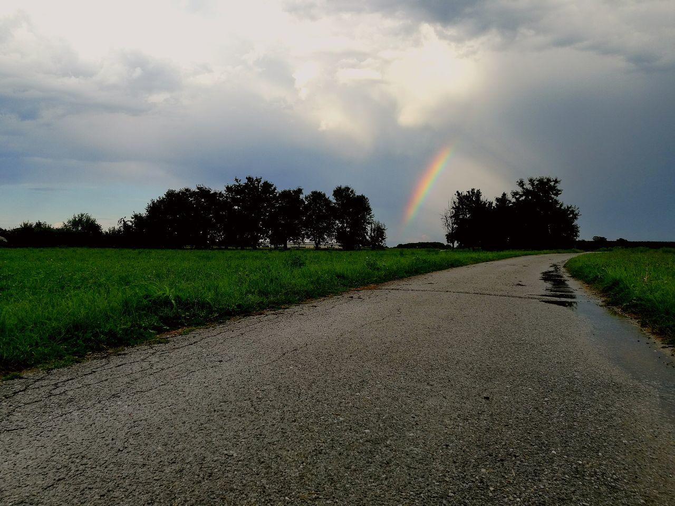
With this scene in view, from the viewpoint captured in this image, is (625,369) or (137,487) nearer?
(137,487)

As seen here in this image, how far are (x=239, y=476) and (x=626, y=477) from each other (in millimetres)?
2115

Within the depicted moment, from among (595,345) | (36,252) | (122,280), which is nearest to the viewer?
(595,345)

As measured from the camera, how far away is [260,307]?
7191 millimetres

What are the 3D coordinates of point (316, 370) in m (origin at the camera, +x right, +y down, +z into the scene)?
(-0.21, 1.17, 3.51)

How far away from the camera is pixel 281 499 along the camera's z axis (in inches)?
68.3

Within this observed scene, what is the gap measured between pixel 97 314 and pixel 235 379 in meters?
3.32

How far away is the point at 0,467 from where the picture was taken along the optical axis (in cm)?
204

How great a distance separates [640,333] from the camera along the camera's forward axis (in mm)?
5480

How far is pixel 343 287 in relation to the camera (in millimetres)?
10258

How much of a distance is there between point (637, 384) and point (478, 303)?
4.21 m

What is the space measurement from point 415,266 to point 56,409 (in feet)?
47.9

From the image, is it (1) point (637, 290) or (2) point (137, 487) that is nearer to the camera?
(2) point (137, 487)

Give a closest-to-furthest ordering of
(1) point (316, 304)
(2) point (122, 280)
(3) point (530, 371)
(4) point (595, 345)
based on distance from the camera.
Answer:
(3) point (530, 371) → (4) point (595, 345) → (1) point (316, 304) → (2) point (122, 280)

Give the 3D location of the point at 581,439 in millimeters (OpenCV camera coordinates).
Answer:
(1591, 1216, 2303)

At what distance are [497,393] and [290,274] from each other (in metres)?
8.20

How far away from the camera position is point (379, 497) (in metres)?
1.75

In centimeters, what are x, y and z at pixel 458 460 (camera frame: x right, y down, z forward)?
(70, 121, 205)

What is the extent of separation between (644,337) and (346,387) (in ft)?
16.3

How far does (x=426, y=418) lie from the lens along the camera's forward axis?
254 centimetres

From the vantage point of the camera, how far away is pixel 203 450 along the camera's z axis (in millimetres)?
2146

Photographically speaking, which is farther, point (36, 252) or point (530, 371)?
point (36, 252)

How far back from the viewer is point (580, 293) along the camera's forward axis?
983cm
